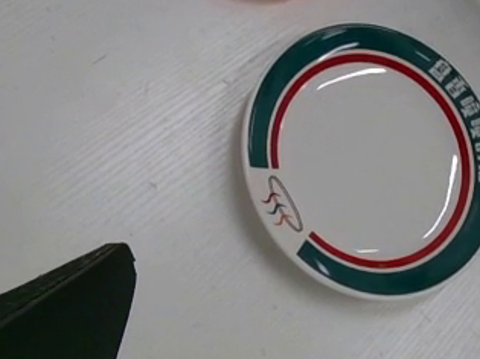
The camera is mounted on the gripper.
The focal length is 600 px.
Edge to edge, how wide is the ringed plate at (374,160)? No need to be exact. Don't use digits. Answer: nineteen centimetres
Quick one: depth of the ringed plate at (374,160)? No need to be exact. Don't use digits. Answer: forty-three centimetres
